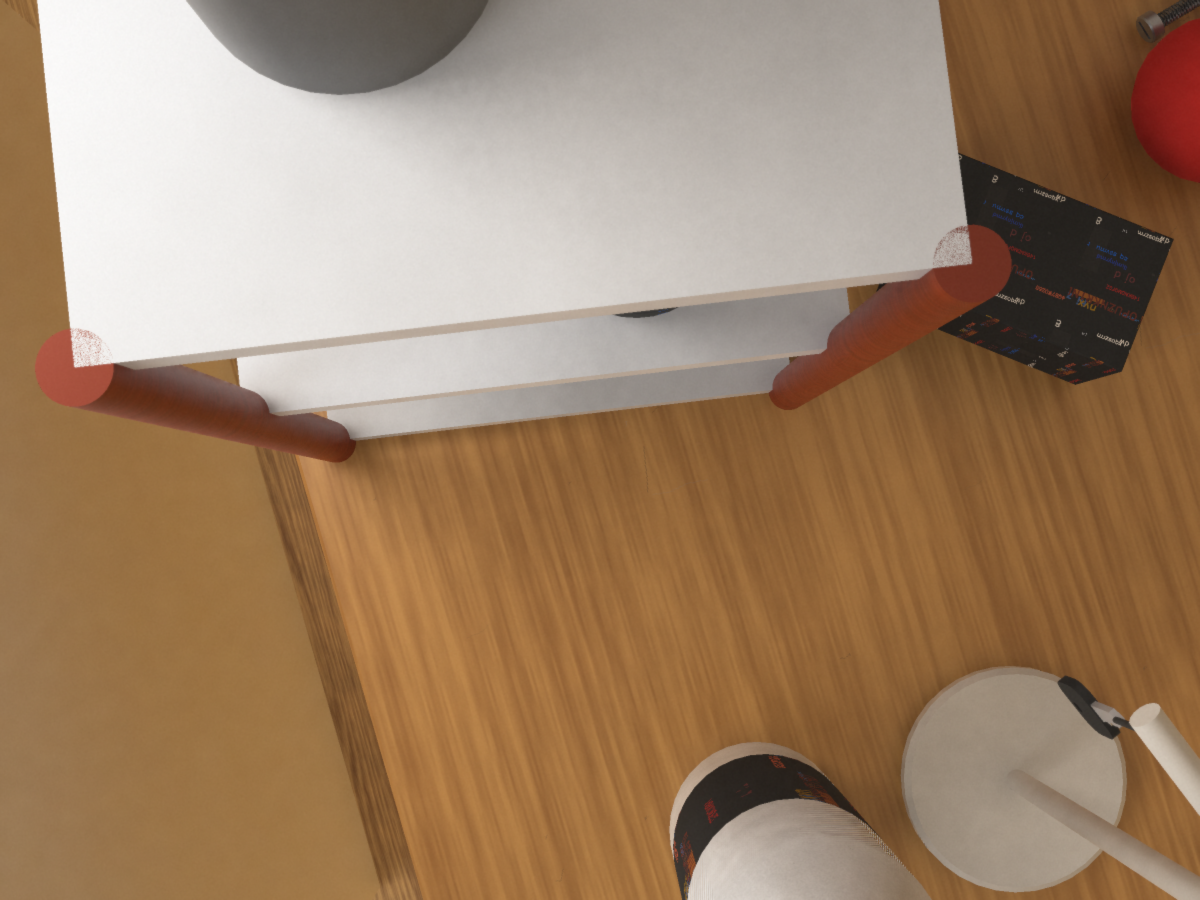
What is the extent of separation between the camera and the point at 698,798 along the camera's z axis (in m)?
0.693

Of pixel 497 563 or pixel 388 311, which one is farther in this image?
pixel 497 563

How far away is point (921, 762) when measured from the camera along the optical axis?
74.8cm

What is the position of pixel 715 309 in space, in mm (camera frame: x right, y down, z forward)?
(44, -53, 571)

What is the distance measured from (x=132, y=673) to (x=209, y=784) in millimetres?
142

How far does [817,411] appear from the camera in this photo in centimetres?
77.0

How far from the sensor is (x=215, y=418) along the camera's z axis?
49.7cm

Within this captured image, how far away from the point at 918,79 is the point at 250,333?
184 mm

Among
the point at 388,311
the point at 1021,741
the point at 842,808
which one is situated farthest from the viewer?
the point at 1021,741

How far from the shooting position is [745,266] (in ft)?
1.274

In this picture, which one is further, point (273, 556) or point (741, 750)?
point (273, 556)

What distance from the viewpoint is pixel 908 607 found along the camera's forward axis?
2.513 ft

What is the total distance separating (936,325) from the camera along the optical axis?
43.4 centimetres

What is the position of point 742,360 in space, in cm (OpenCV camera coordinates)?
(5.5, -3.4, 58.0)

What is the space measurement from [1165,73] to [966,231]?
0.393 meters

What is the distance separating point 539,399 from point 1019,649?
0.895ft

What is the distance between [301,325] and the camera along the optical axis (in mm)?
388

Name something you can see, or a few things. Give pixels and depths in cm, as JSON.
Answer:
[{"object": "box", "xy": [1059, 277], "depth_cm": 70.3}]
